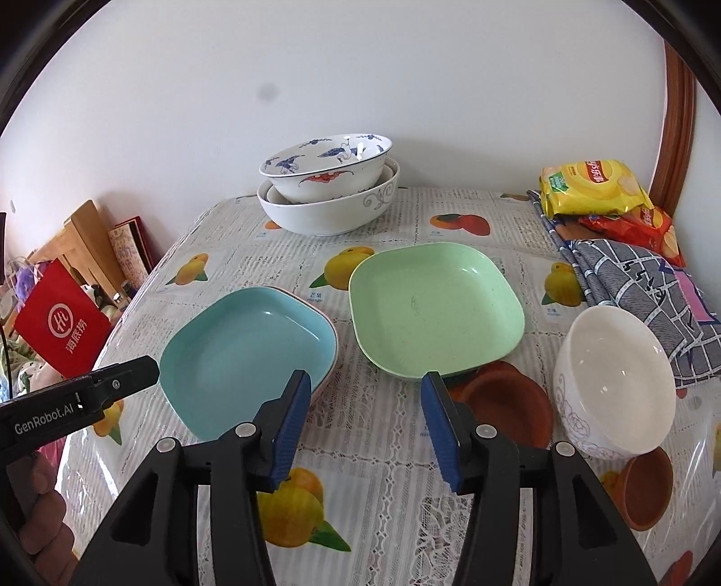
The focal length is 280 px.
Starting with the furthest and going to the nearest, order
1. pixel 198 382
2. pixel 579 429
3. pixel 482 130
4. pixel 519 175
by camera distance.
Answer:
1. pixel 519 175
2. pixel 482 130
3. pixel 198 382
4. pixel 579 429

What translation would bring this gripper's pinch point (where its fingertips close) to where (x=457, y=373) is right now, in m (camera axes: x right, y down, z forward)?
(0.065, 0.012, 0.063)

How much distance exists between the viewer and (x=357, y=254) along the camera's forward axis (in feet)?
1.01

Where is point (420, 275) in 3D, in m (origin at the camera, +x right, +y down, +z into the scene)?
(0.057, -0.034, 0.287)

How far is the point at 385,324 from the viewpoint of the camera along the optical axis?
0.25 m

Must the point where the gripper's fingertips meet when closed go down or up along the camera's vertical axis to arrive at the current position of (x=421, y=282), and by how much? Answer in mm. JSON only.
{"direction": "up", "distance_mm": 62}

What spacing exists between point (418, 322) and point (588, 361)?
157 mm

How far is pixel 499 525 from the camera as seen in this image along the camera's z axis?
39 mm

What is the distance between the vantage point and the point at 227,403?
0.662 ft

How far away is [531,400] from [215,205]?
2.026 feet

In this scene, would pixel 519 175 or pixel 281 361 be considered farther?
pixel 519 175

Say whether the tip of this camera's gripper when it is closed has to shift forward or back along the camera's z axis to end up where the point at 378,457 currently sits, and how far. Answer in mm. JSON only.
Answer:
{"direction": "forward", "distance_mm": 46}

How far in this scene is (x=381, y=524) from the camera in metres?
0.14

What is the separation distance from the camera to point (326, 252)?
32.3cm

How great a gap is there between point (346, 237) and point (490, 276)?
7.39 inches

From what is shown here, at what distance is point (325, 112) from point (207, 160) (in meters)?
0.27

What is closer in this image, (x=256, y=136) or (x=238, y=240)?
(x=238, y=240)

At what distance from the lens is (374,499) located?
156 mm

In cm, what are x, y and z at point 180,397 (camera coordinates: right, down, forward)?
(-15.6, 7.5, 18.5)

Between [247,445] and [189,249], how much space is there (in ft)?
1.42

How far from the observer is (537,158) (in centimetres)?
37.0

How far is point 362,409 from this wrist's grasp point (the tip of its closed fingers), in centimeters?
8.4

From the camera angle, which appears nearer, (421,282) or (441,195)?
(421,282)

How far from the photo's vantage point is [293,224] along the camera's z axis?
317mm

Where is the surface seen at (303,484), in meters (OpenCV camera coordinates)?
(-0.045, 0.126, 0.165)

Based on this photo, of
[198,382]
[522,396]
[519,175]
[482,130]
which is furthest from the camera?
[519,175]

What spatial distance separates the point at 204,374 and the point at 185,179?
1.658ft
